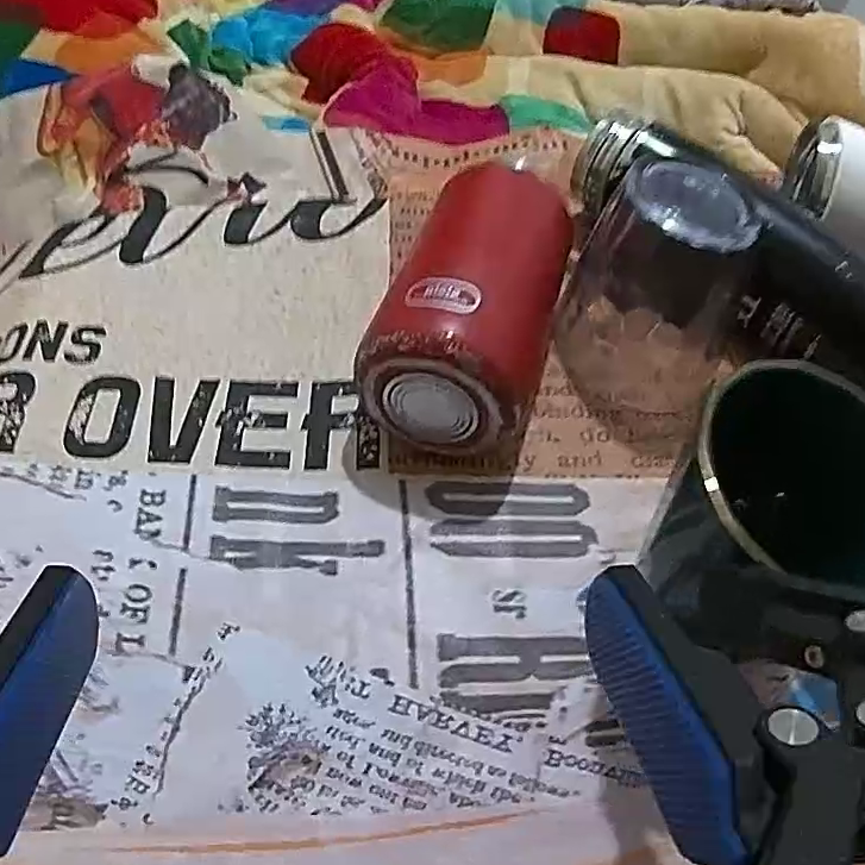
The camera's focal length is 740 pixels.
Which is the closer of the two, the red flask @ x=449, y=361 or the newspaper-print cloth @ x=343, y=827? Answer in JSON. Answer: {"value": "newspaper-print cloth"}
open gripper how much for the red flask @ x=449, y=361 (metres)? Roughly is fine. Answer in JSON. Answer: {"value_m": 0.06}
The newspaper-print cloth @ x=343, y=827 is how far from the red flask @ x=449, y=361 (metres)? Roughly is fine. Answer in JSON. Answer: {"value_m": 0.14}
